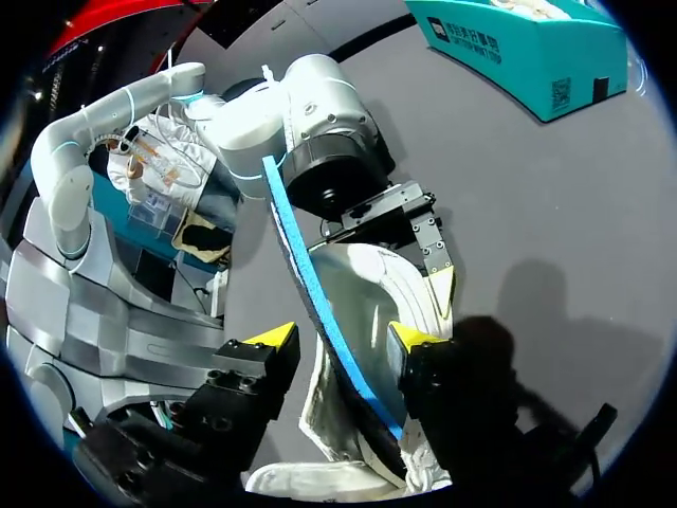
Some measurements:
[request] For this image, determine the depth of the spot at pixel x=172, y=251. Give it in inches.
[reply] 67.5
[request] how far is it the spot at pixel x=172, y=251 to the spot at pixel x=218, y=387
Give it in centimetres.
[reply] 229.5
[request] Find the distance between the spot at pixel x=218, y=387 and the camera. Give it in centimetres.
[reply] 6.1
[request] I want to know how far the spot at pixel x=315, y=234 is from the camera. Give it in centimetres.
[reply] 32.0
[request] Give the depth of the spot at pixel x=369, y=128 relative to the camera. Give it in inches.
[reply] 8.7
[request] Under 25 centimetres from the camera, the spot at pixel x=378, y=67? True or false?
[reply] False.
